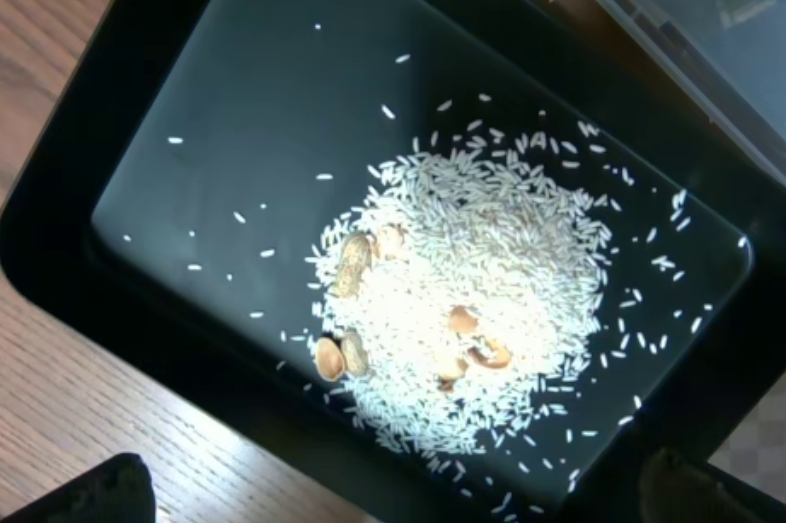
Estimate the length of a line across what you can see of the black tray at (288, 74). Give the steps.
Physical span ≈ 27.2 cm
Opposite edges: (95, 34), (726, 433)
Span in the image = √((726 − 95)² + (433 − 34)²) = 747 px
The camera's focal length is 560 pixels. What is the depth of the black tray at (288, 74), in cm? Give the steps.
Depth = focal length × physical span ÷ span in the image = 560 × 27.2 ÷ 747 = 20.4 cm
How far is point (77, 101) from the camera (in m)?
0.196
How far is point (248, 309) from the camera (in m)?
0.244
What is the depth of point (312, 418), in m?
0.248
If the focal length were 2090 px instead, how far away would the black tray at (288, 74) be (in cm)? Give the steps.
Depth = focal length × physical span ÷ span in the image = 2090 × 27.2 ÷ 747 = 76.1 cm
